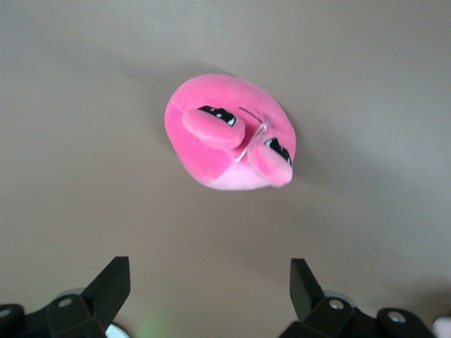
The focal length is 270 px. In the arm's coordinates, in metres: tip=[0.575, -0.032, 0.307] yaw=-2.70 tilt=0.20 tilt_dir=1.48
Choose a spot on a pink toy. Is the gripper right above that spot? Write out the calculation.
Pink toy: pixel (229, 134)
Going straight down, the gripper lands at: (233, 187)
Error right in the picture ≈ 0.004 m
Error up in the picture ≈ 0.073 m
Picture right, in the arm's axes = (cos(yaw), sin(yaw)) = (cos(-2.70), sin(-2.70)) = (-0.904, -0.427)
Picture up, in the arm's axes = (-sin(yaw), cos(yaw)) = (0.427, -0.904)
Move = error right · picture right + error up · picture up = 0.004 · (-0.904, -0.427) + 0.073 · (0.427, -0.904) = (0.028, -0.068) m
Target = tip + move = (0.575, -0.032) + (0.028, -0.068) = (0.603, -0.100) m
Length of the move = √(0.028² + (-0.068)²) = 0.074 m
Lined up (within 0.02 m)? 0.074 ≥ 0.02, so no
